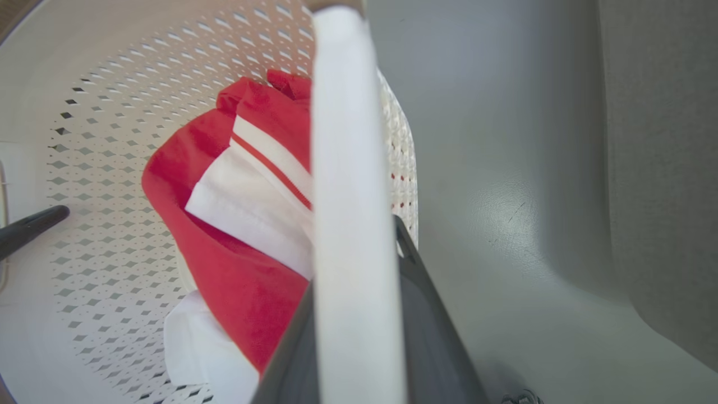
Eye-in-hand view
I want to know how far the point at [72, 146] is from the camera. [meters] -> About 0.197 m.
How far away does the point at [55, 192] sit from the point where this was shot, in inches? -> Somewhere near 7.7 in.
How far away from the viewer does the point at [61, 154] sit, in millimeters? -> I'd estimate 193 mm.
